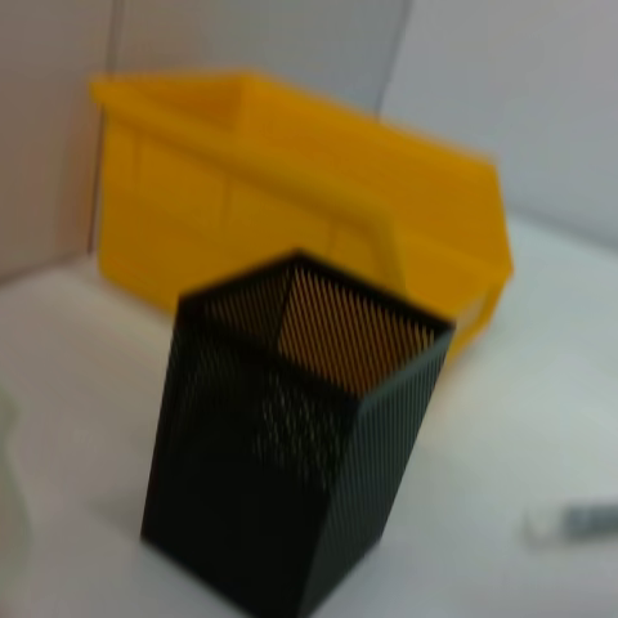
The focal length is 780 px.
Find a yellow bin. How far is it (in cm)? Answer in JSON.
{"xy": [233, 170], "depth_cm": 38.8}
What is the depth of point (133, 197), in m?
0.427
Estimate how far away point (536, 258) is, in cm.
70.6
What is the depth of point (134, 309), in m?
0.470
